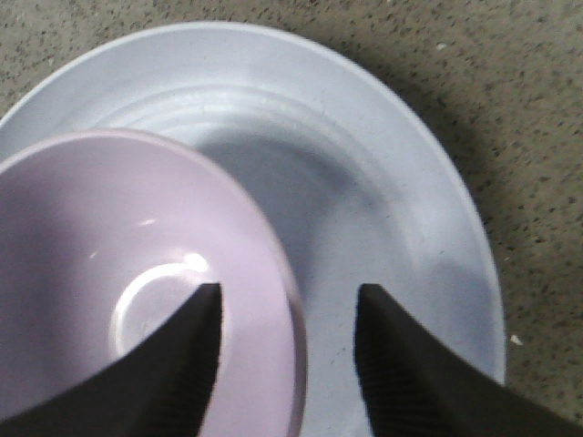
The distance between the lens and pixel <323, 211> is 6.3in.
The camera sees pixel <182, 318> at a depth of 3.8in.
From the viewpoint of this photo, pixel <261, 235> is 4.6in away.
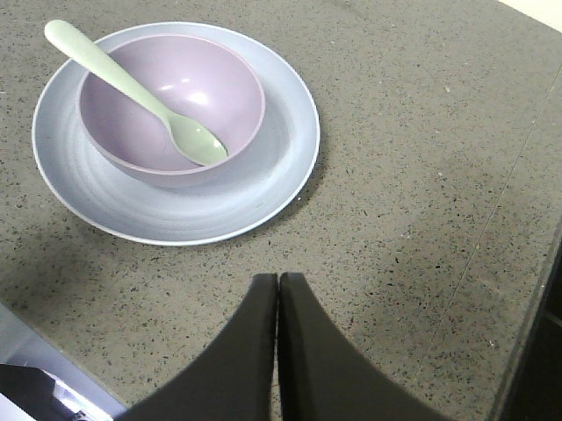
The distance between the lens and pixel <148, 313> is 11.2in.
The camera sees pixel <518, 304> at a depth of 13.0in.
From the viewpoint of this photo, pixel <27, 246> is 11.7in away.
